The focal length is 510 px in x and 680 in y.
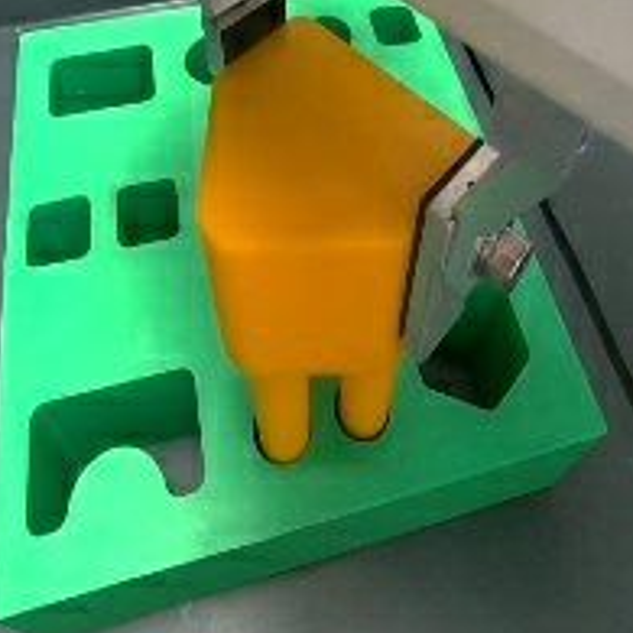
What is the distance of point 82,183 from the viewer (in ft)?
0.765

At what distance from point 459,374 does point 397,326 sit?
5.18 inches

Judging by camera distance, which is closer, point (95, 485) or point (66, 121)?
point (95, 485)

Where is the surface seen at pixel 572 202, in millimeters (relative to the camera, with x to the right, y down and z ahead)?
(149, -49, 294)

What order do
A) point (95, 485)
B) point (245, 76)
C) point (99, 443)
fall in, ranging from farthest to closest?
point (99, 443)
point (95, 485)
point (245, 76)

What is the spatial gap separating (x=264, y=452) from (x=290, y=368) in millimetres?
48

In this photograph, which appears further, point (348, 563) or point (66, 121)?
point (66, 121)

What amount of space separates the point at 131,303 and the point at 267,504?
0.086 m

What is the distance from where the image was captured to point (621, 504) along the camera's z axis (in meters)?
0.238

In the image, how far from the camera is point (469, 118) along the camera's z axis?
264mm

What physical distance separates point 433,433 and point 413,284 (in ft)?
0.259

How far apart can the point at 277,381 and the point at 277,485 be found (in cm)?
4.0

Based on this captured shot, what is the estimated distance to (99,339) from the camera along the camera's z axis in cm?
20.2

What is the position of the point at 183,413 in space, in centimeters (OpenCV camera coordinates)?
(-5.9, 3.2, 22.2)

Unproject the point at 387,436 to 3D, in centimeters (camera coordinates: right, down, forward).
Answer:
(2.7, 3.4, 19.2)

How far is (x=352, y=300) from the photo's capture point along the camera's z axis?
13.0 centimetres

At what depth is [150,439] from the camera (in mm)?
231

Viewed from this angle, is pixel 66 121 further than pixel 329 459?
Yes

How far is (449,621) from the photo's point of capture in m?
0.213

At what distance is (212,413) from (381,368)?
73mm

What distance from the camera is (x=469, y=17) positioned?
71 millimetres

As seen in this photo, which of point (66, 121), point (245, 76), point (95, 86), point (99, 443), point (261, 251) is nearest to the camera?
point (261, 251)

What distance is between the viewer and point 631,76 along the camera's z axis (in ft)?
0.198
